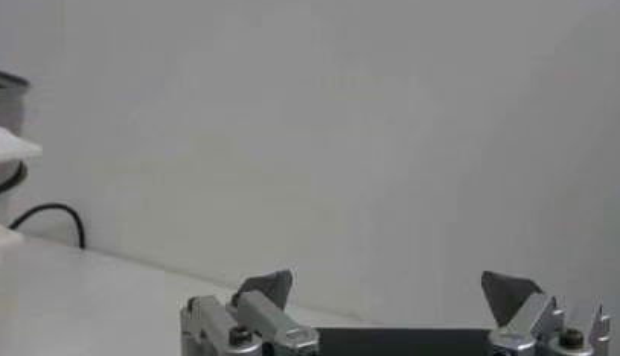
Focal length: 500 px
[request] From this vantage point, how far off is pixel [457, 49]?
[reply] 20.0 inches.
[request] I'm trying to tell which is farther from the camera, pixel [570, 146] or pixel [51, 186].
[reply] Pixel [51, 186].
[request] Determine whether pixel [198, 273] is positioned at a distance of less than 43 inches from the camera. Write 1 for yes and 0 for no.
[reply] 1
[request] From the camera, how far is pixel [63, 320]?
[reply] 19.9 inches.
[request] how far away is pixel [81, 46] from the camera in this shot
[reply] 25.3 inches.
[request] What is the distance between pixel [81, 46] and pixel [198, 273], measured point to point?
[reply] 12.4 inches.
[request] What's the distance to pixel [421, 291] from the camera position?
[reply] 22.1 inches.
